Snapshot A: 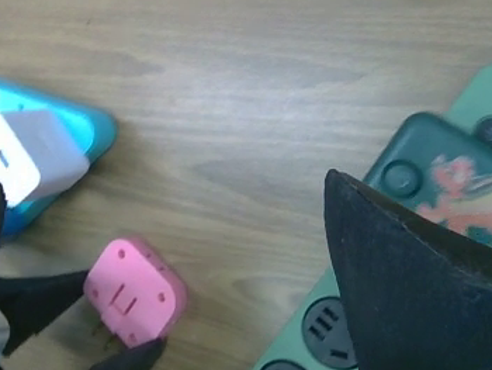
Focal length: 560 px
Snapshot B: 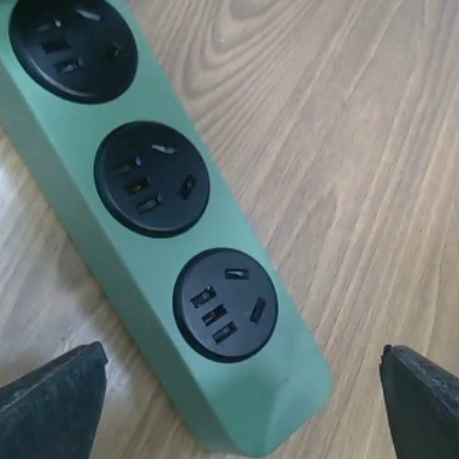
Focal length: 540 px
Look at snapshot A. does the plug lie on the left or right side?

left

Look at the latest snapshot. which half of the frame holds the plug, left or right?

left

